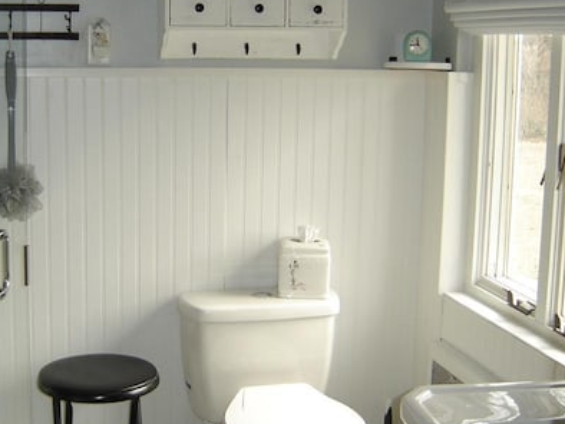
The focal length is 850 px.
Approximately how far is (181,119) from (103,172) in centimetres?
31

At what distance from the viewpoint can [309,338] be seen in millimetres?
2867

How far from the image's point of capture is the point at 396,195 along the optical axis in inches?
122

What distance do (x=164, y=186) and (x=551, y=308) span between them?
1266 mm

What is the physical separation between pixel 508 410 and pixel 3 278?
1.58 metres

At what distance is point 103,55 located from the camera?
2715 millimetres

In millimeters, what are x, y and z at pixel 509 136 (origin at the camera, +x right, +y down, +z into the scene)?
(726, -242, 2785)

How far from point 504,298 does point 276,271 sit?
77 cm

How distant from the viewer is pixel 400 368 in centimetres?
320

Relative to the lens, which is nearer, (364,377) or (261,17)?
(261,17)

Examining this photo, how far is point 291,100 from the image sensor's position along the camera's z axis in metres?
2.94

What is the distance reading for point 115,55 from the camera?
276cm

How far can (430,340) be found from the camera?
3.05 meters

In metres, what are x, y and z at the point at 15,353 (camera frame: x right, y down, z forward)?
(-0.88, 0.47, 2.75)

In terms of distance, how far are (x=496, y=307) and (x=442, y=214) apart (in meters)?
0.37

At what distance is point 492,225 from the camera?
2.89m

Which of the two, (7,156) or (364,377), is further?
(364,377)

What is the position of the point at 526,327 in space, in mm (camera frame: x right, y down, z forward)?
(716, 339, 2575)

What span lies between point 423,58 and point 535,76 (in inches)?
16.7

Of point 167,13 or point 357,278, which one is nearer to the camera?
point 167,13

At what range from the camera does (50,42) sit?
8.88ft
